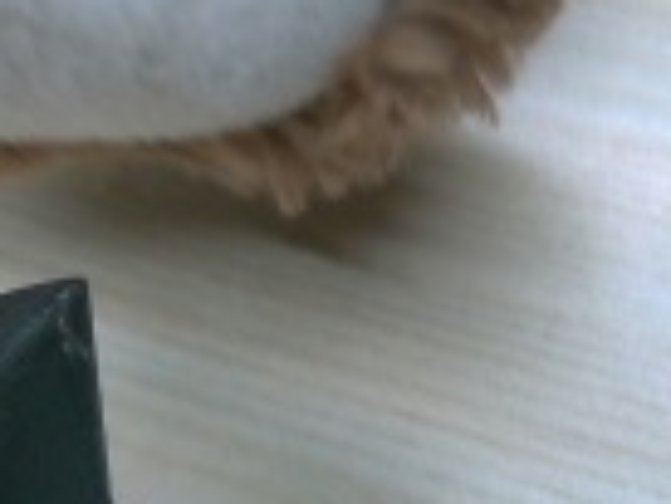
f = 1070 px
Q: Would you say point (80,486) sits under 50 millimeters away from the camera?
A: nope
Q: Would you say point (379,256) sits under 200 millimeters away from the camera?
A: yep
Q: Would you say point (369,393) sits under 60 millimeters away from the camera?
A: nope
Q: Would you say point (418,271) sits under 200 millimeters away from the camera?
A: yep
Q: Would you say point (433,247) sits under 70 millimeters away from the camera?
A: nope
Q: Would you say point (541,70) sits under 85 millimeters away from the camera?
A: nope
